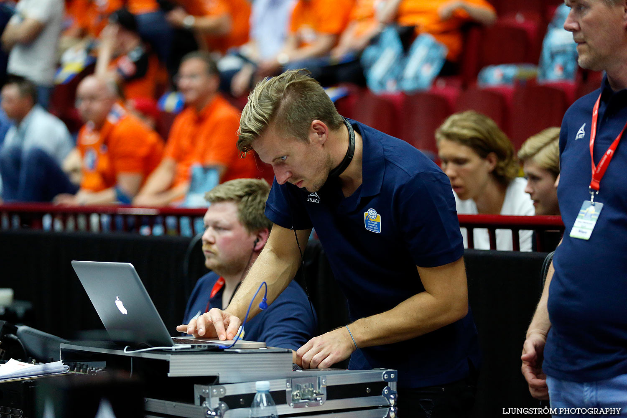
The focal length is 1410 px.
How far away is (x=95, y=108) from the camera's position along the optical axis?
1122cm

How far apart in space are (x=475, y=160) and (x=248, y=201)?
1239mm

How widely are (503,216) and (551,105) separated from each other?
3270 millimetres

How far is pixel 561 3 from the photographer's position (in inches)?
382

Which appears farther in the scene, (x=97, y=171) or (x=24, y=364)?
(x=97, y=171)

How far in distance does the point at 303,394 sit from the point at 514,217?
5.81ft

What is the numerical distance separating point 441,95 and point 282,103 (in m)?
5.77

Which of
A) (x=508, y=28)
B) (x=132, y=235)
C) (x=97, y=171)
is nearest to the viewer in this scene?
(x=132, y=235)

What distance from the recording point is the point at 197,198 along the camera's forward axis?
9852 mm

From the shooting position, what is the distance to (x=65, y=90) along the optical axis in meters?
15.2

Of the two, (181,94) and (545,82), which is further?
(181,94)

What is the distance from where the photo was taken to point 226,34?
13664 millimetres

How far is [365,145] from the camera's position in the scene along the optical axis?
3.84m

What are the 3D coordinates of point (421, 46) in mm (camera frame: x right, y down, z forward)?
(758, -1134, 9883)

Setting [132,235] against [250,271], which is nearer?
[250,271]

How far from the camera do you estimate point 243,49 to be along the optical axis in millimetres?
13617

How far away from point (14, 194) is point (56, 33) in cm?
358

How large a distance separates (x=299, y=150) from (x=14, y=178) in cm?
789

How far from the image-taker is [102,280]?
11.8 ft

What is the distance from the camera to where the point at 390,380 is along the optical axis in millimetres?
3600

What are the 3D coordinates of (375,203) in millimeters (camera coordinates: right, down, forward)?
(165, -15, 3730)

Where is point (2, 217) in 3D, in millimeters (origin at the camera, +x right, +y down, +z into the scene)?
(-2123, 61, 9648)

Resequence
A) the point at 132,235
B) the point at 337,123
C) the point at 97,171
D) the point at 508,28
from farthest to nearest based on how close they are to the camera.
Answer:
1. the point at 97,171
2. the point at 508,28
3. the point at 132,235
4. the point at 337,123
